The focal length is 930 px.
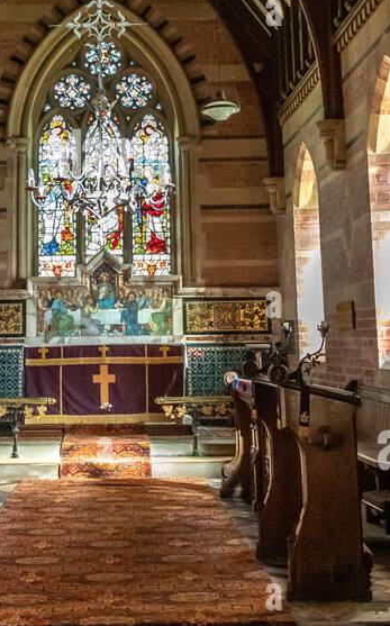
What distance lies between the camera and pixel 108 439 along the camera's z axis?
34.8 ft

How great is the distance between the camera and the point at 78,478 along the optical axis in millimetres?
9057

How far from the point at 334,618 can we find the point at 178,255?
8.94 meters

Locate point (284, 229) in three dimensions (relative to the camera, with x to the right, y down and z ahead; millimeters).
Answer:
(1202, -1145, 12639)

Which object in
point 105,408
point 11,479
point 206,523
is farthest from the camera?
point 105,408

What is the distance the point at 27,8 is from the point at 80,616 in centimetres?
1016

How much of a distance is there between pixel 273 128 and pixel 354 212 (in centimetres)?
401

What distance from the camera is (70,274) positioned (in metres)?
12.9

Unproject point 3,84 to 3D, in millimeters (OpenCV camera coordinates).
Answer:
(-2686, -3213, 12604)

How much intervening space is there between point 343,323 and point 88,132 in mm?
4864

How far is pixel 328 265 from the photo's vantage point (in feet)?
32.6

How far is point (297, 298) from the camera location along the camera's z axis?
11.9 metres

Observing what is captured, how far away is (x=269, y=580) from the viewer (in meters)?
5.08

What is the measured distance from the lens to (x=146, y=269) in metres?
13.1

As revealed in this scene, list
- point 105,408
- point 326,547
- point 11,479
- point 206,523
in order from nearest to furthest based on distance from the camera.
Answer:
point 326,547 < point 206,523 < point 11,479 < point 105,408

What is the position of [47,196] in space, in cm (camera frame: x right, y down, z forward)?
(-210, -167, 1300)

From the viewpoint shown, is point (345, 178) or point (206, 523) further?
point (345, 178)

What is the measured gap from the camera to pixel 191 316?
41.9 ft

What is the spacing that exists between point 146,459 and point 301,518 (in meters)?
5.01

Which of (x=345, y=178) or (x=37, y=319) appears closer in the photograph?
(x=345, y=178)

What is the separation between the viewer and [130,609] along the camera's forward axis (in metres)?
4.51

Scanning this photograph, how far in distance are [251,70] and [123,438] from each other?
546cm

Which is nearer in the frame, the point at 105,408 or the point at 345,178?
the point at 345,178
